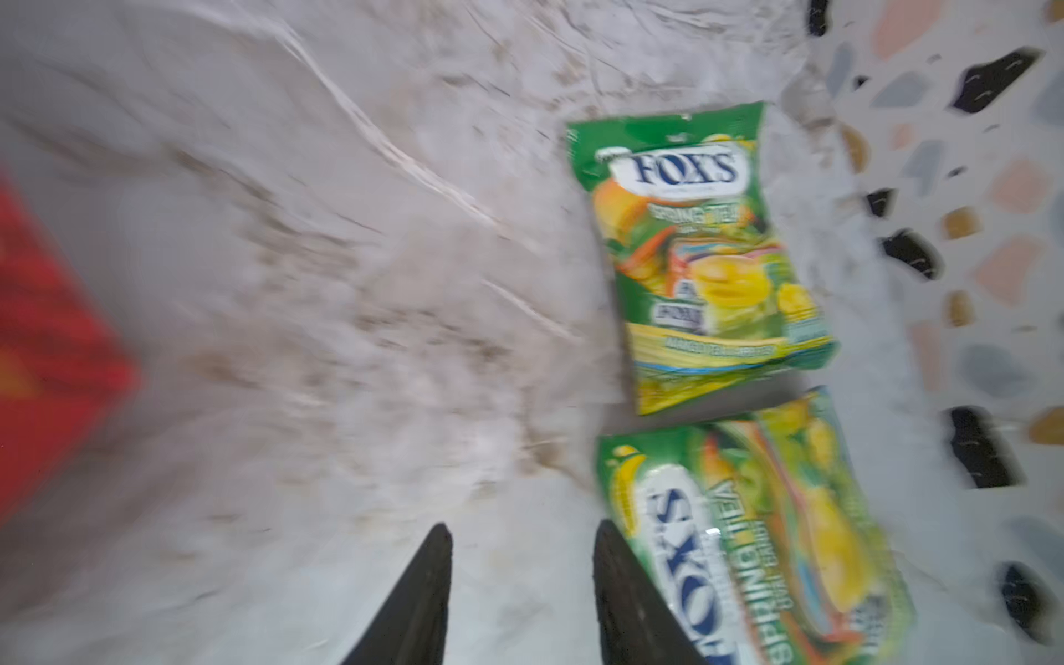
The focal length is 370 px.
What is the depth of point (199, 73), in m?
0.221
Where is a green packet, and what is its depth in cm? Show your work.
Pixel: (718, 310)
Edges: (666, 115), (738, 382)
Size in pixels = √((738 - 666)² + (382 - 115)²) = 277 px
Real size ≈ 15.8 cm
Depth = focal length × real size / size in pixels = 370 × 15.8 / 277 = 21.1 cm
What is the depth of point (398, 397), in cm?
19.8
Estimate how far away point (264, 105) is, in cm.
22.3
